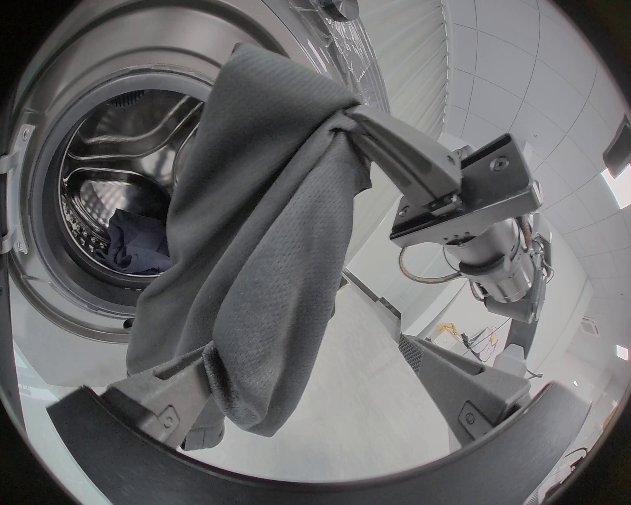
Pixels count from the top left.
The 3D distance between the spot at pixel (446, 331) and the spot at pixel (174, 164) comes to 2.9 metres.
From the viewpoint of this photo, the spot at pixel (385, 210) is 2.3 metres away.
Between the spot at pixel (370, 293) and the spot at pixel (421, 273), the distance is 0.8 metres.
Depth-wise, of the spot at pixel (446, 331) and the spot at pixel (174, 164), the nearer is the spot at pixel (174, 164).
The 3D distance between the spot at pixel (385, 210) and the spot at pixel (441, 122) comes to 1.6 metres.
Of the spot at pixel (370, 293) and the spot at pixel (386, 201), the more remote from the camera is the spot at pixel (370, 293).
The picture puts the spot at pixel (421, 273) at a depth of 2.2 metres.
